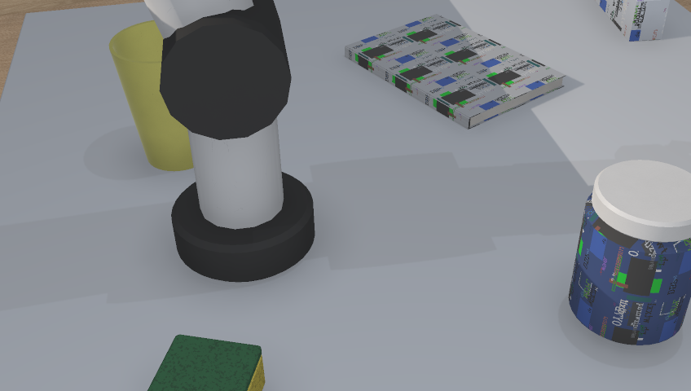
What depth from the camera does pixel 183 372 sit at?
0.488 metres

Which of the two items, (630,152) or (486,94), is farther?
(486,94)

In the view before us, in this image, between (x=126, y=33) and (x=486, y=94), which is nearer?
(x=126, y=33)

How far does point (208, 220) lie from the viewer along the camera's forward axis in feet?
1.981

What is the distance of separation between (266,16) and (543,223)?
27.4 cm

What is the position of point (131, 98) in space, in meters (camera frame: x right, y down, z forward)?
(-0.176, -0.079, 0.679)

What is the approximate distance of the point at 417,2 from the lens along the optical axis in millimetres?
1001

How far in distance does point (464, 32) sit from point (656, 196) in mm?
441

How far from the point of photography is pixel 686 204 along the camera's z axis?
0.494 meters

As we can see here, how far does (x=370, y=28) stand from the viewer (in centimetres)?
94.6

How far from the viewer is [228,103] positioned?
0.520 metres

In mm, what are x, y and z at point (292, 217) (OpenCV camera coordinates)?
(-39, 16, 605)

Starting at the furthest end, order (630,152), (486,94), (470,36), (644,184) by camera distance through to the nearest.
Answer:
1. (470,36)
2. (486,94)
3. (630,152)
4. (644,184)

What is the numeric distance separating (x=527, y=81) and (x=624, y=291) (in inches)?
13.47

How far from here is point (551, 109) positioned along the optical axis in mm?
790

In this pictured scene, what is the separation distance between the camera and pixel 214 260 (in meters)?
0.587

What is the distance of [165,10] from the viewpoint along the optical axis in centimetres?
49.8

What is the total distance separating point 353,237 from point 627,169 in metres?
0.213

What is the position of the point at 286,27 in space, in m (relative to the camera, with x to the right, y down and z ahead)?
(-0.068, -0.194, 0.953)

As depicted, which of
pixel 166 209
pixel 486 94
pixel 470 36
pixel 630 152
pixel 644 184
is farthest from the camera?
pixel 470 36

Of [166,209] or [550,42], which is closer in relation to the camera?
[166,209]

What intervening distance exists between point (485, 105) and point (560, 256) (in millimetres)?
206

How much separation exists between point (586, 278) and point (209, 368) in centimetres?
24.5
